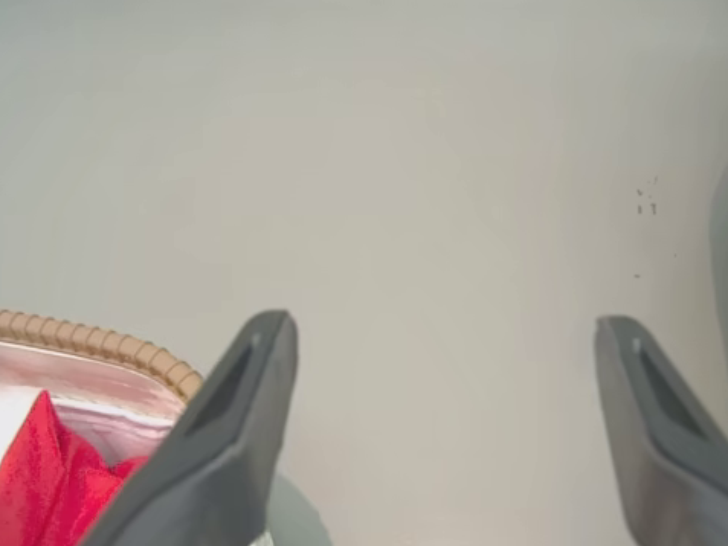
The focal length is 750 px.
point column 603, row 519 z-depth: 0.367 m
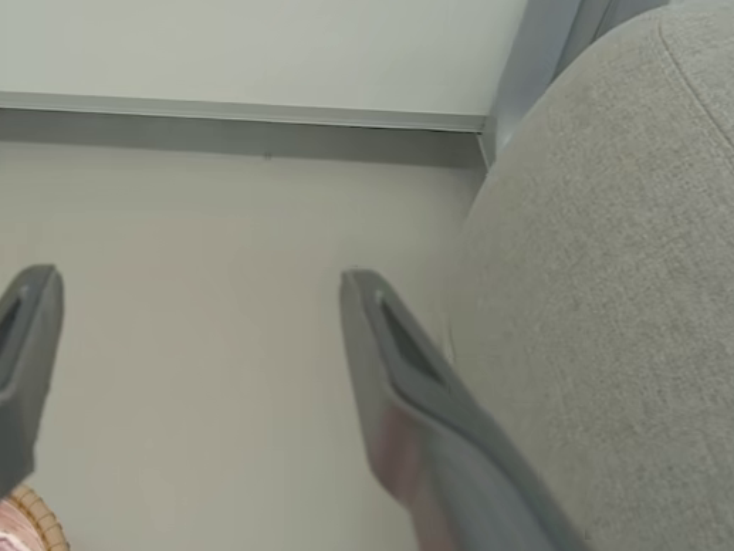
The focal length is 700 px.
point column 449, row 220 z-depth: 0.717 m
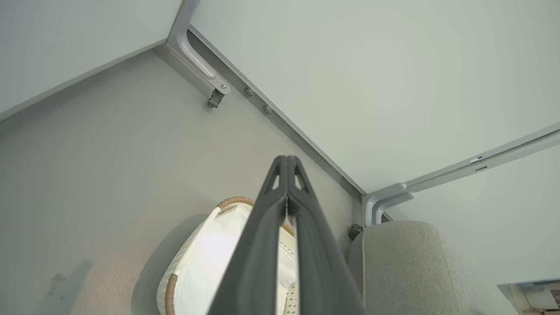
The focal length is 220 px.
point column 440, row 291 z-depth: 0.470 m
